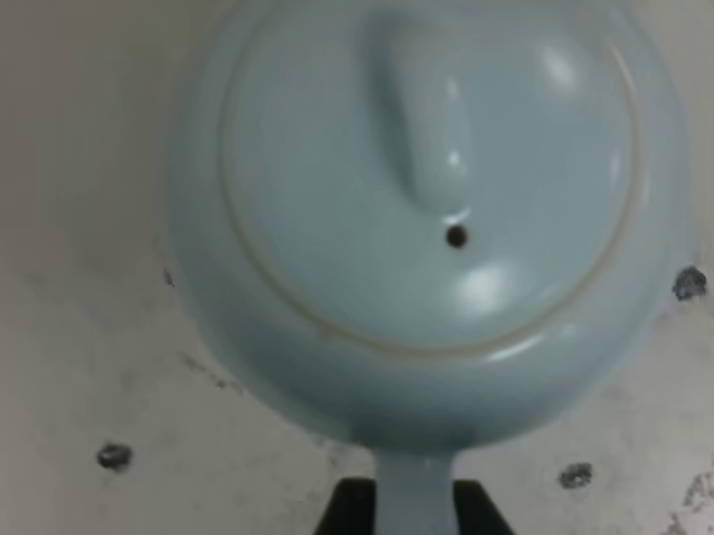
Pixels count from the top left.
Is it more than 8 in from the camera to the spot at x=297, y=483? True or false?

true

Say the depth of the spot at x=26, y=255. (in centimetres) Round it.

29 cm

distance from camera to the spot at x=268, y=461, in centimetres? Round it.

28 cm

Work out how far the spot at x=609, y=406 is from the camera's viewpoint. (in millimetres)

276 mm

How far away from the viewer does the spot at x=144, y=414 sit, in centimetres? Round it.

29 cm

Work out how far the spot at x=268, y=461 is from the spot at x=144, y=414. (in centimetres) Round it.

4 cm

